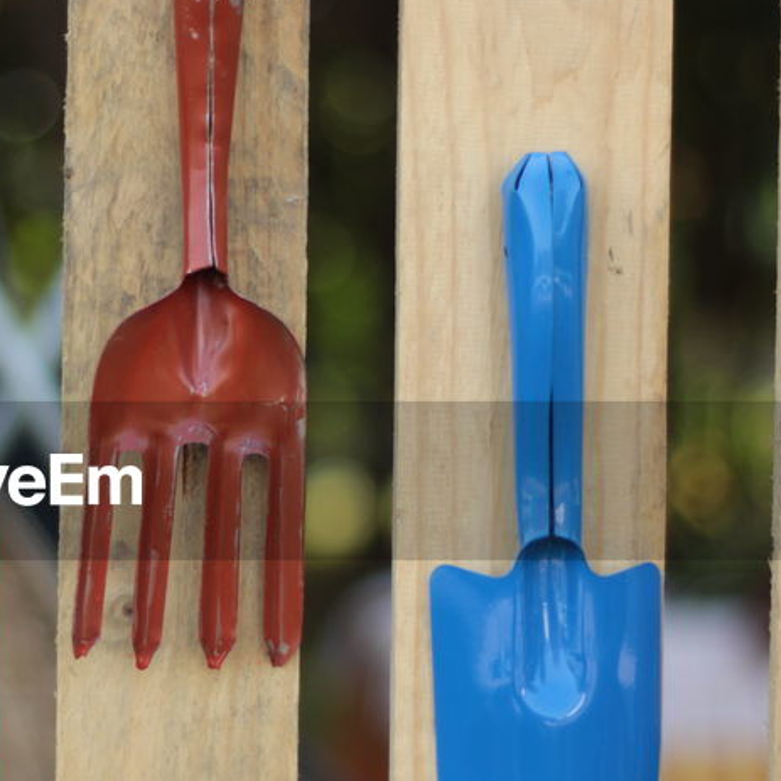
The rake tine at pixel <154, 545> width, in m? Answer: around 0.01 m
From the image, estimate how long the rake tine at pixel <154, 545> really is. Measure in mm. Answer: around 64 mm
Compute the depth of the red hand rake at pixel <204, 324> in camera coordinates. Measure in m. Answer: around 0.82 m
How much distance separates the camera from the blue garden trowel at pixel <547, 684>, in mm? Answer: around 828 mm
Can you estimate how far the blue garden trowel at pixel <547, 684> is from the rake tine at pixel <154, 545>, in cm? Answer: around 12 cm
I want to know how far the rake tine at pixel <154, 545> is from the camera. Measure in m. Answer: around 0.82 m
